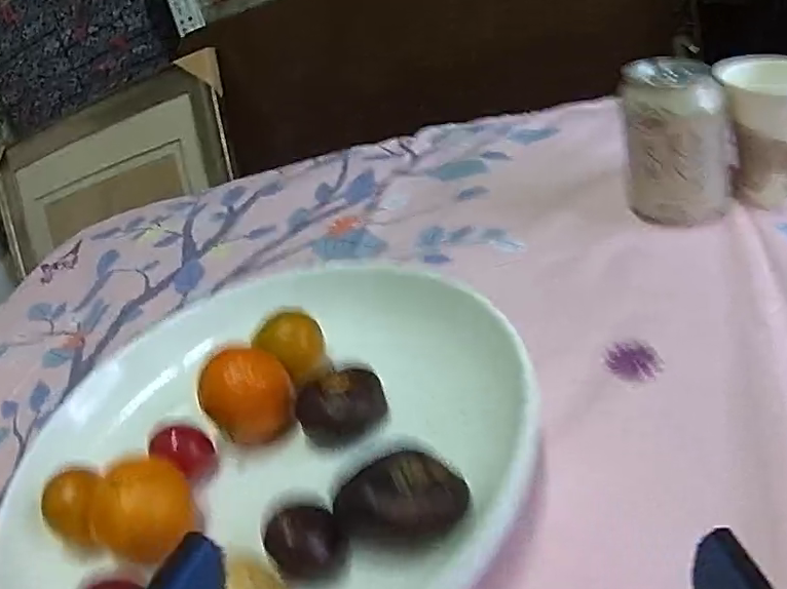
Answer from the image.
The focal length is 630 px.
Q: narrower than 21 mm, the dark purple fruit located at (345,402)? Return a boolean.
A: False
Q: How far is the white oval plate located at (448,356) from the orange located at (242,384)? No need to be exact.
A: About 92 mm
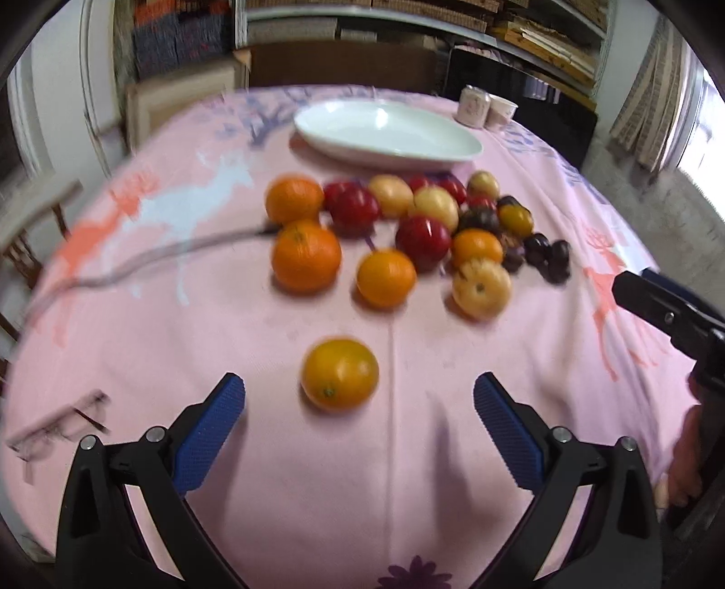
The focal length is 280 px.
Q: narrower than 90 mm, the small orange citrus fruit located at (306,252)? Return a boolean.
A: True
Q: How far is the white plate located at (376,133) from the small orange citrus fruit located at (306,252)? No need to be exact.
A: About 295 mm
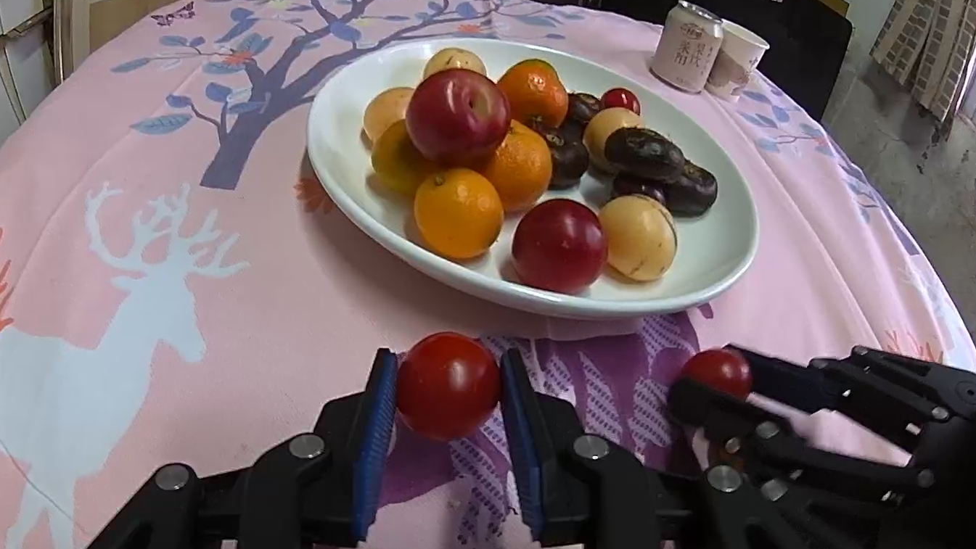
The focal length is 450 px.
Q: How far is the white plate located at (716,245) from the orange located at (458,212)? No need to be exact.
A: About 145 mm
